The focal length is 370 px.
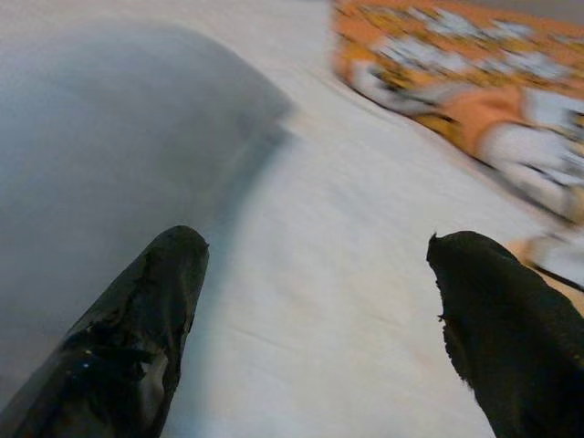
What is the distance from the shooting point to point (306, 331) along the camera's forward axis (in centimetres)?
28.7

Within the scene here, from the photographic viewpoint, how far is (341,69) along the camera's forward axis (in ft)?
2.08

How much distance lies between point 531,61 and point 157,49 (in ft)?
2.72

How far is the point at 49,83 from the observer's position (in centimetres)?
23.3

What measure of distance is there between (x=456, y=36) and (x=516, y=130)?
52.3cm

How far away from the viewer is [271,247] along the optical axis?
0.34 meters

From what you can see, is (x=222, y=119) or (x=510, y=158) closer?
(x=222, y=119)

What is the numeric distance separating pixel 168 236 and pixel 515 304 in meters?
0.08

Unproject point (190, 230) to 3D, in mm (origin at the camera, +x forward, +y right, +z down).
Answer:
(100, -27, 3)

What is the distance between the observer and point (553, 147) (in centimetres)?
44.7

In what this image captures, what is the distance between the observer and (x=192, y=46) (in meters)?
0.32

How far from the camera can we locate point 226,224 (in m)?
0.35

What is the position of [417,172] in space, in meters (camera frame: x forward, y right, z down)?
(0.457, 0.156, -0.056)

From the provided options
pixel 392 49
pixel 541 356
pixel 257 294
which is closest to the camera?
pixel 541 356

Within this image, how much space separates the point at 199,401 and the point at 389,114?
0.46m

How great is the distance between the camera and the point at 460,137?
497 millimetres

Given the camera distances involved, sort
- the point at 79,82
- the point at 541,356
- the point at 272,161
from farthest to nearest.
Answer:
the point at 272,161, the point at 79,82, the point at 541,356

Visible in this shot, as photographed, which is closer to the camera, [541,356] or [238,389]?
[541,356]

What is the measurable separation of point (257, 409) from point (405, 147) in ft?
1.23

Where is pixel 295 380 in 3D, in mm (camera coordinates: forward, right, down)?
(262, 3, 115)

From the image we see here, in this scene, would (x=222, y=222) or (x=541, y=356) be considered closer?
(x=541, y=356)

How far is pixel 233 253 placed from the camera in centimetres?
33.0

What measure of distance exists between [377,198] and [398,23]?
2.124 feet
